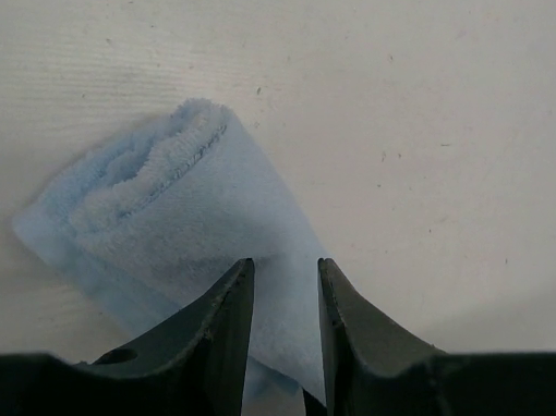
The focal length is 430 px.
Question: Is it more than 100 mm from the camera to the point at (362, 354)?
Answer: No

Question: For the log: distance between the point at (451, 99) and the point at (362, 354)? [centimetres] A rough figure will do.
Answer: 29 cm

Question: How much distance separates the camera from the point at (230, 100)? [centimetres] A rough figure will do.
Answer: 23 cm

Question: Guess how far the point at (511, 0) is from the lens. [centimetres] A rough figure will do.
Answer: 33 cm

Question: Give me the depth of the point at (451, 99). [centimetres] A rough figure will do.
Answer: 31 cm

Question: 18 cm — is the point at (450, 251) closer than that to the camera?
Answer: No

